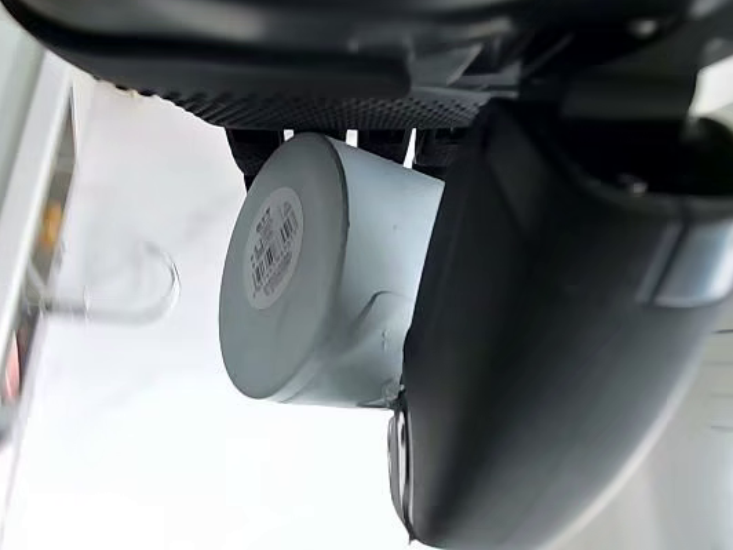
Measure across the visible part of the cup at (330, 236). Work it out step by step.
Physical size ~ 6.3 cm
Edges: (294, 403), (351, 147)
Apparent size = sqrt((351 - 294)**2 + (403 - 147)**2) = 262 px
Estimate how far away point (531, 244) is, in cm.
4.9
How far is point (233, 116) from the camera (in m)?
0.09
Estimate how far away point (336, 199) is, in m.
0.09
